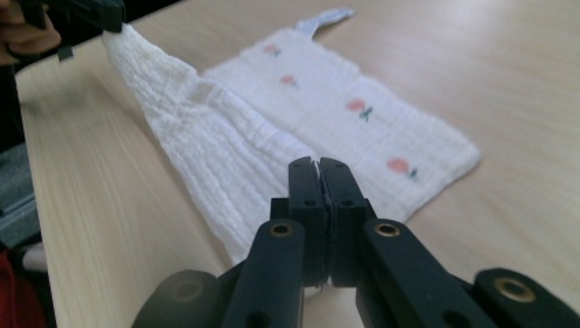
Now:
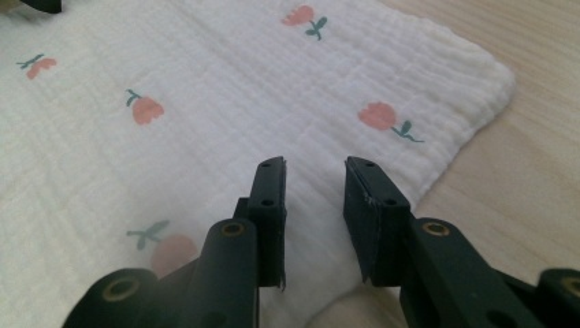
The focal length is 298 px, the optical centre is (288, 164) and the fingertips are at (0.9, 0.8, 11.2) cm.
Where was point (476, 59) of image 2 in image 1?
[458, 141]
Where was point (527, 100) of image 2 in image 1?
[486, 166]
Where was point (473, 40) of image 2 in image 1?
[459, 131]
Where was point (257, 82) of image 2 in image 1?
[328, 140]
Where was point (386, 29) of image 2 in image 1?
[408, 118]
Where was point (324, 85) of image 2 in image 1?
[368, 146]
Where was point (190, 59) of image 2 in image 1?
[287, 124]
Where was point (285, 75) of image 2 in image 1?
[345, 138]
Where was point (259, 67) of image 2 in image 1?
[329, 132]
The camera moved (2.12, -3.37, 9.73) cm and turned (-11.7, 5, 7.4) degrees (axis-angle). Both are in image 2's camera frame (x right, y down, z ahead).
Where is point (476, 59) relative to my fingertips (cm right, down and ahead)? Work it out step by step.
In image 1: (458, 141)
Lens distortion: small
With the camera's turn undone = (458, 141) rotated by (11.7, -5, -7.4) degrees = (423, 60)
Disparity in x = 423 - 476 = -53 px
Pixels from centre = 423 - 288 = 135 px
Depth = (focal length * move right - pixels from centre * move ahead) / disparity = (298 * 2.12 - 135 * 9.73) / (-53) = (631.76 - 1313.55) / (-53) = -681.79 / (-53) = 12.9 cm
Right of the camera = (x - centre x) * depth / focal length = (476 - 288) * 12.9 / 298 = 8.1 cm
Down from the camera = (y - centre y) * depth / focal length = (59 - 164) * 12.9 / 298 = -4.5 cm
Offset = (right, down, depth) - fingertips = (8.1, -4.5, 12.9) - (0.9, 0.8, 11.2) = (7.2, -5.3, 1.7) cm
Between the fingers? no
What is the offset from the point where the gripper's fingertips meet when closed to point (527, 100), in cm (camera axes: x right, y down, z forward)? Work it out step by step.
In image 1: (486, 166)
Lens distortion: small
With the camera's turn undone = (486, 166) rotated by (11.7, -5, -7.4) degrees = (450, 82)
Disparity in x = 450 - 527 = -77 px
Pixels from centre = 450 - 288 = 162 px
Depth = (focal length * move right - pixels from centre * move ahead) / disparity = (298 * 2.12 - 162 * 9.73) / (-77) = (631.76 - 1576.26) / (-77) = -944.5 / (-77) = 12.3 cm
Right of the camera = (x - centre x) * depth / focal length = (527 - 288) * 12.3 / 298 = 9.9 cm
Down from the camera = (y - centre y) * depth / focal length = (100 - 164) * 12.3 / 298 = -2.6 cm
Offset = (right, down, depth) - fingertips = (9.9, -2.6, 12.3) - (0.9, 0.8, 11.2) = (9.0, -3.4, 1.1) cm
Between the fingers? no
